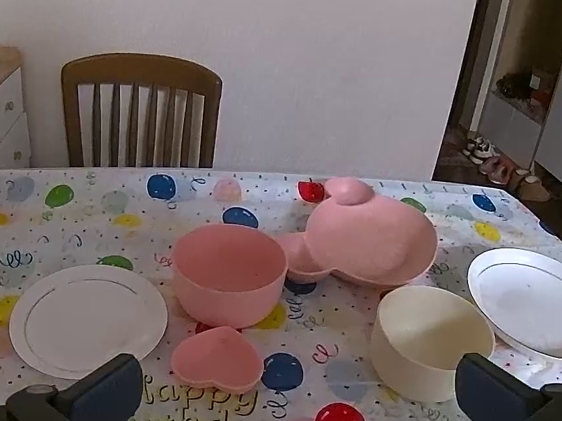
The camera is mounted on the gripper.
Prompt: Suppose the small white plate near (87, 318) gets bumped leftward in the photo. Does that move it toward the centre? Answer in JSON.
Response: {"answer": "no"}

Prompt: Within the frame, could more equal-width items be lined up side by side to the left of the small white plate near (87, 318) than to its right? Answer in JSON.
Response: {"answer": "no"}

